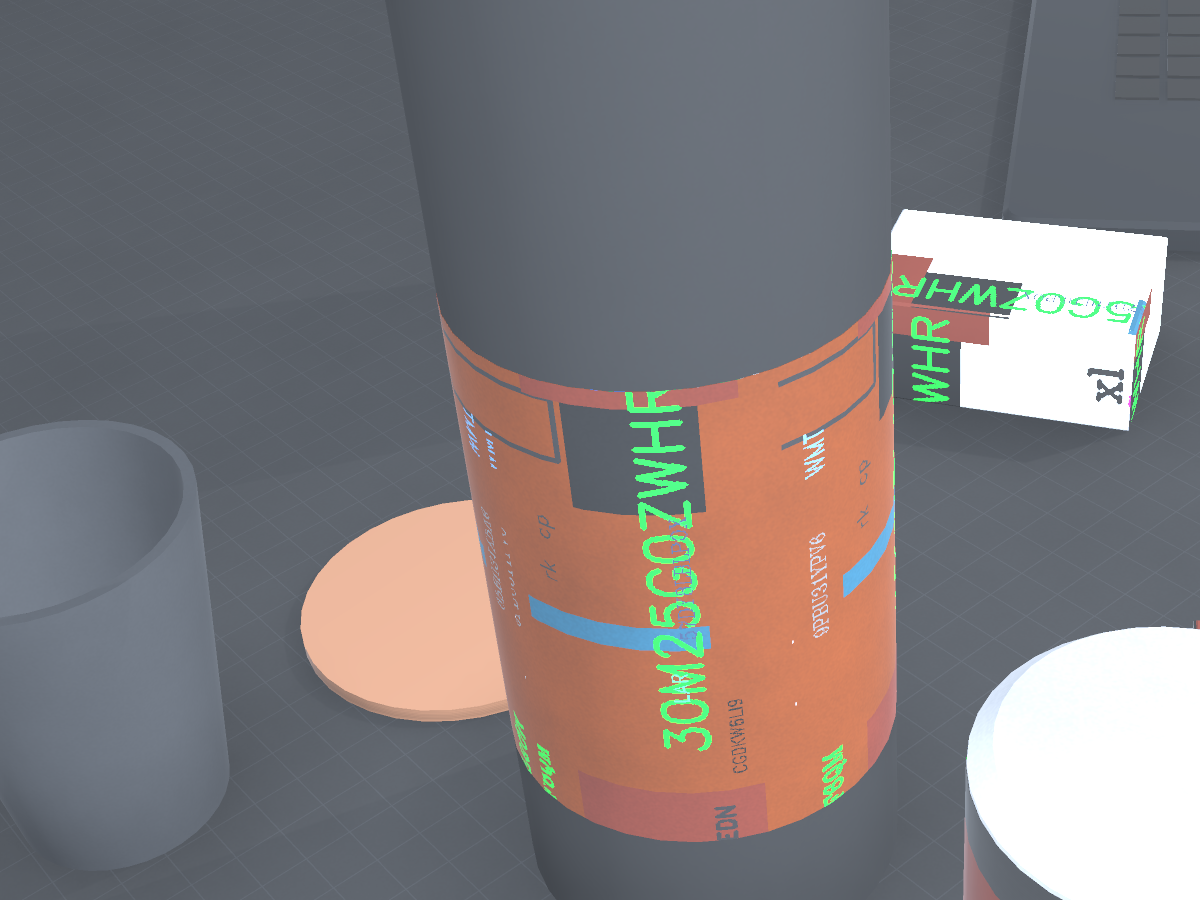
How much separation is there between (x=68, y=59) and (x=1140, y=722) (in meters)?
0.70

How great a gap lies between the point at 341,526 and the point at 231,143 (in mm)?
276

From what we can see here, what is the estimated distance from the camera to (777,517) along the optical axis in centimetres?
35.3

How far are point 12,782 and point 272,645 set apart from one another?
9.7cm

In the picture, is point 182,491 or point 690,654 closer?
point 690,654

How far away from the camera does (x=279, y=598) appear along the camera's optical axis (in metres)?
0.54

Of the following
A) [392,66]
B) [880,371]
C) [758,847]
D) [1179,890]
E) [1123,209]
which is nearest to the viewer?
[1179,890]

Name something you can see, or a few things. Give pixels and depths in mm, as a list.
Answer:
- cup (108,653): 418 mm

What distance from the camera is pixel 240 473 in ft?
1.95

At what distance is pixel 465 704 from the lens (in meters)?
0.49

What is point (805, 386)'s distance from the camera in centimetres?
34.0

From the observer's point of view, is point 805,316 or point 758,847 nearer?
point 805,316

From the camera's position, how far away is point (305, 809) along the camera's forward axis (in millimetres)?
473

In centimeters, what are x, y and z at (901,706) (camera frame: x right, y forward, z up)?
(7.7, 48.2, -6.5)

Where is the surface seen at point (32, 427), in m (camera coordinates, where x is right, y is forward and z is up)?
(-0.139, 0.463, 0.005)

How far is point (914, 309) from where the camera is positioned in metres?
0.57

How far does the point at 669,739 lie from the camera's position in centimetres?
38.2

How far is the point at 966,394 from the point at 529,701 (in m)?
0.23
